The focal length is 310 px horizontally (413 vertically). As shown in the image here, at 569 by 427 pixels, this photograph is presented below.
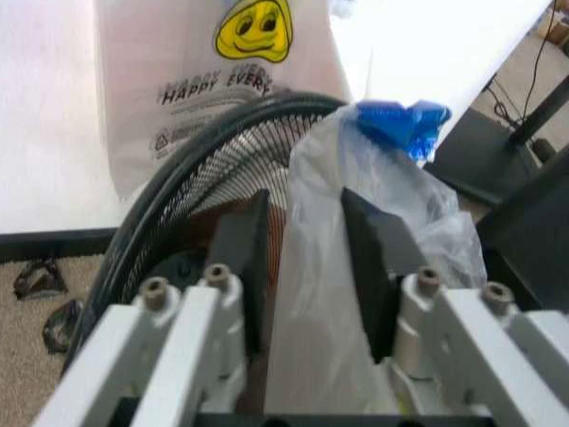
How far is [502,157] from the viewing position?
1.162 meters

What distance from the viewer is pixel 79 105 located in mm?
346

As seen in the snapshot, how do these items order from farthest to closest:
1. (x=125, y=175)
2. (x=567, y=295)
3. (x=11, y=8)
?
(x=567, y=295)
(x=125, y=175)
(x=11, y=8)

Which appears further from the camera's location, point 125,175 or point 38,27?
point 125,175

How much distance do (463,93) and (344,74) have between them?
366 millimetres

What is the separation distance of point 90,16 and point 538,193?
815 millimetres

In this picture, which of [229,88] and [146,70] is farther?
[229,88]

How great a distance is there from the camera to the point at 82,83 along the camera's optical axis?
0.331m

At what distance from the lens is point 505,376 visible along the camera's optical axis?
0.062 meters

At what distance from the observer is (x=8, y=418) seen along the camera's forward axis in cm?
38.3

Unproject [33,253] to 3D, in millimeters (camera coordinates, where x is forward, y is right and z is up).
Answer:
(465, -390, -47)

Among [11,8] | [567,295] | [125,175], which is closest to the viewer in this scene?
[11,8]

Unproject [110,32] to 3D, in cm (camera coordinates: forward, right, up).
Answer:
(25.4, -14.8, 11.5)

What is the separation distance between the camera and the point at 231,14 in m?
0.312

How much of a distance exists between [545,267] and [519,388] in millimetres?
769

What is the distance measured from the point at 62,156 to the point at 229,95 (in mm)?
218

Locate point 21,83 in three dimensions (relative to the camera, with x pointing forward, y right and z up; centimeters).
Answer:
(31.0, -27.3, 10.1)

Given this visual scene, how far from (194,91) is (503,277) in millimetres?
735

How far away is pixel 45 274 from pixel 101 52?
1.154 ft

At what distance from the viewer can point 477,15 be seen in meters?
0.470

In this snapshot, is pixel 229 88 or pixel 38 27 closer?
pixel 38 27

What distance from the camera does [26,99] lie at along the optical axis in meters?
0.321

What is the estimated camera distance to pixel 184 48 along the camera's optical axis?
30.5 cm
